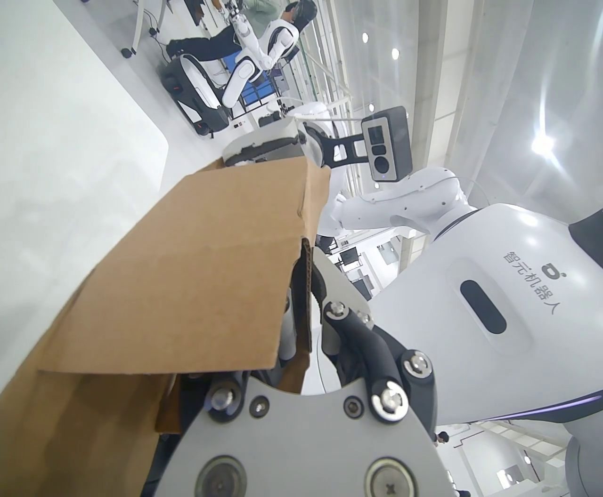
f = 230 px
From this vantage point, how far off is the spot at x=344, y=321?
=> It's 8.4 centimeters away.
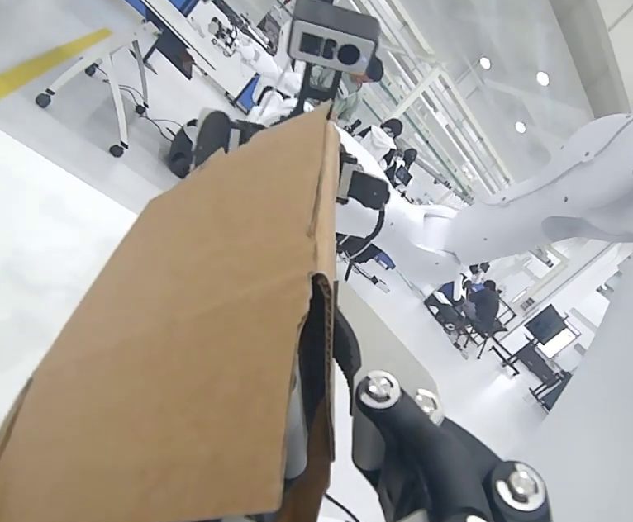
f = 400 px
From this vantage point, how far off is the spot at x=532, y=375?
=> It's 531.0 centimeters away.
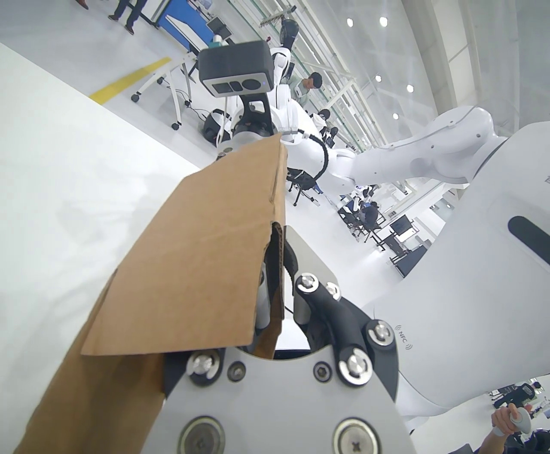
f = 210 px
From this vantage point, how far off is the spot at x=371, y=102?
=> It's 541.5 centimeters away.
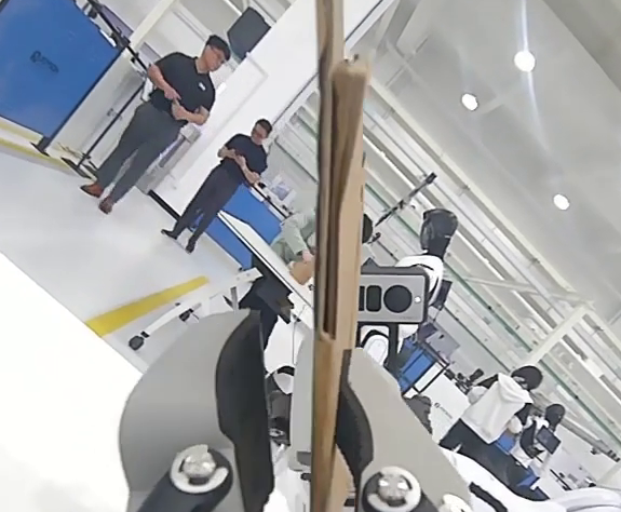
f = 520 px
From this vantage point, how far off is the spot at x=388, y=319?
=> It's 33.0 centimeters away.
